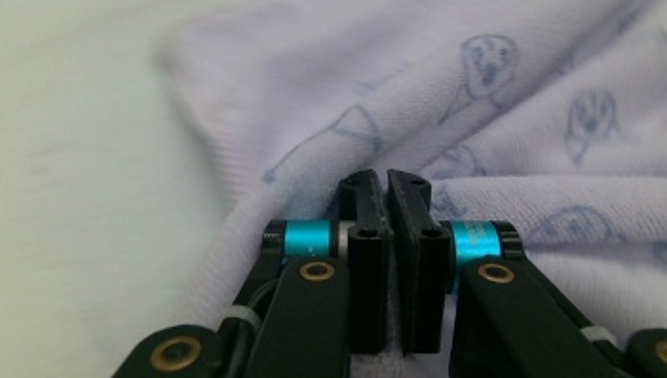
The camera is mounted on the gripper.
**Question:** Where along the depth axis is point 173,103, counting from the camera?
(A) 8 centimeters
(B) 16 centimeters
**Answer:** B

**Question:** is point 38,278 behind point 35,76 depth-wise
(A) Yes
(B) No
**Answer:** B

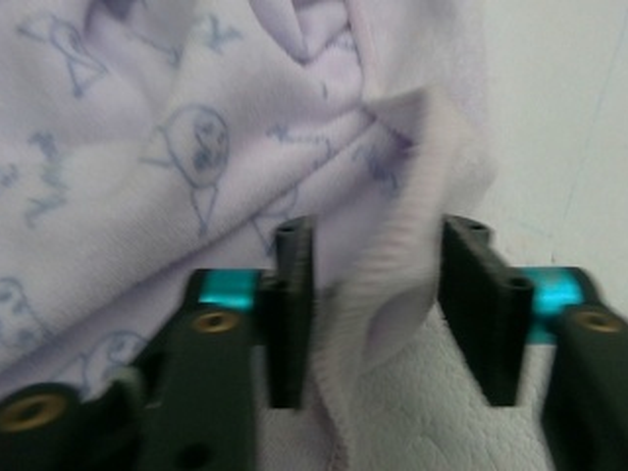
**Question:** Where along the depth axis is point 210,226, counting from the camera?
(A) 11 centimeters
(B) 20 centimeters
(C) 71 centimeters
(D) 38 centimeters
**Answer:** A

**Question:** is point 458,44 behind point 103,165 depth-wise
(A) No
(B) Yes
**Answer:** B

